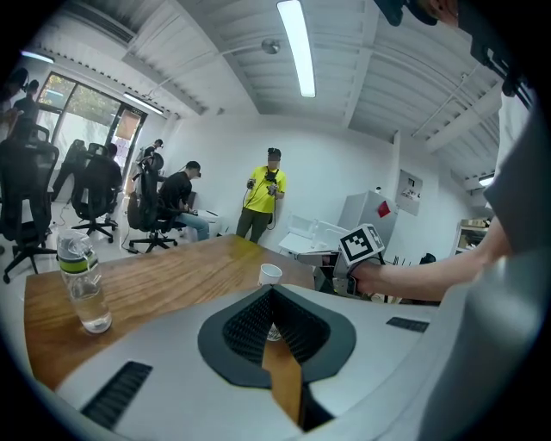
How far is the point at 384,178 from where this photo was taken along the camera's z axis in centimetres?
173.4

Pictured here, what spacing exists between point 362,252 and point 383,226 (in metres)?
1.546

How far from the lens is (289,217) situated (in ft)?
5.304

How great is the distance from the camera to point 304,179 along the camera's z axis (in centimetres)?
209.2

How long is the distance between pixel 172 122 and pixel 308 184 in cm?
474.0

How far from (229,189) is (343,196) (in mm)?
2073

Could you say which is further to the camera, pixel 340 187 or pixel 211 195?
pixel 211 195

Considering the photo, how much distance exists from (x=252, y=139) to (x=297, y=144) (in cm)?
90.4

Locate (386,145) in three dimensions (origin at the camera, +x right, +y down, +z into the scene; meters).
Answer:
(2.000, -1.277, 1.704)

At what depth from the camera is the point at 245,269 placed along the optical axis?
0.529 metres

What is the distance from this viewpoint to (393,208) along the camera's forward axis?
1.244 metres

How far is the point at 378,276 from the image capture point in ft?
0.678

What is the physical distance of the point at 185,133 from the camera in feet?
9.509

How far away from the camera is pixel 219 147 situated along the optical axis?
8.366 ft

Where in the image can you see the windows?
(90, 120)

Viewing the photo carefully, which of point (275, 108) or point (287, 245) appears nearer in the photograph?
point (287, 245)

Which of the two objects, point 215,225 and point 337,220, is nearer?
point 337,220

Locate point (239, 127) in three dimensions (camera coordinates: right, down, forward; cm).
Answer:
(-72.9, -194.3, 243.9)
